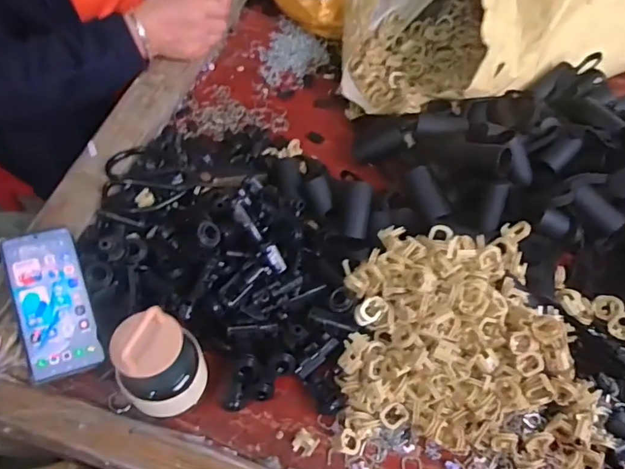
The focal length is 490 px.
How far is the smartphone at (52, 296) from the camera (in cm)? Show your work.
Edges: (29, 233), (68, 376)
Real span across the line of sight: about 15.8 cm
Span in pixels = sqrt((68 - 29)^2 + (376 - 233)^2) = 148 px
Depth = focal length * real span / span in pixels = 490 * 15.8 / 148 = 52.3 cm
